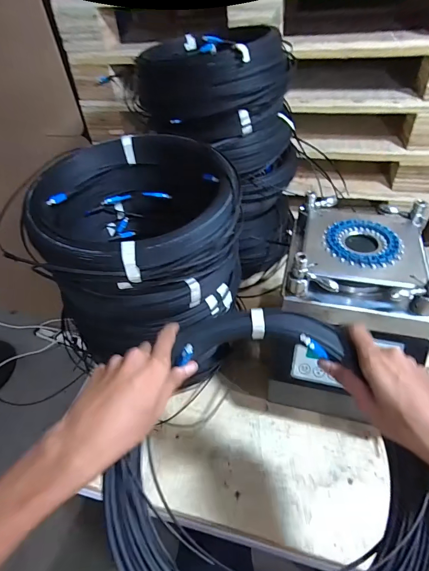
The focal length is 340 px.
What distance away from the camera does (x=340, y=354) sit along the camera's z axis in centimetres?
37.8

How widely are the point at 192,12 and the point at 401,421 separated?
188.5cm

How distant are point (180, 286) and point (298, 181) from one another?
30.14 inches

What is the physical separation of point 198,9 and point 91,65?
88.4 centimetres

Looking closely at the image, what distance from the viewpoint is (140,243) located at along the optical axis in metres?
0.410

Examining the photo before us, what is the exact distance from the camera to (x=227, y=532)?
0.504 metres

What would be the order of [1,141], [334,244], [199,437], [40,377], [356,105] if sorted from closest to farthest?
[334,244] → [199,437] → [356,105] → [40,377] → [1,141]

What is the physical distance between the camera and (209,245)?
0.453 meters

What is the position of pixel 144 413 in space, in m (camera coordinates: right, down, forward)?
(-0.066, 0.120, 0.320)

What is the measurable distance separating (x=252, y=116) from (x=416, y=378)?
1.819ft

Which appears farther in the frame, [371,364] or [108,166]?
[108,166]

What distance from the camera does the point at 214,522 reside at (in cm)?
51.0

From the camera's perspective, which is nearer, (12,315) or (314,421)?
(314,421)

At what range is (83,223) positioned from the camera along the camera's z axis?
62.7 centimetres

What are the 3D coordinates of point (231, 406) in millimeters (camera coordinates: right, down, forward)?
(31, 223, 629)

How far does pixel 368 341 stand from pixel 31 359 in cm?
171.4

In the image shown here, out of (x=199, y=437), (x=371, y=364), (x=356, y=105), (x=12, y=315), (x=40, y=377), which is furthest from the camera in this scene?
(x=12, y=315)

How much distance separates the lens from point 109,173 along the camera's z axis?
2.013 feet

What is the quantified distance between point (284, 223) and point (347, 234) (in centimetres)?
29.5

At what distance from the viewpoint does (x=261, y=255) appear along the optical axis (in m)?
0.835

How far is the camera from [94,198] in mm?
615

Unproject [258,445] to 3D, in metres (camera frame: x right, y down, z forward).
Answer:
(0.075, 0.277, 0.590)

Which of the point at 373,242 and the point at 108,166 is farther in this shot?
the point at 108,166
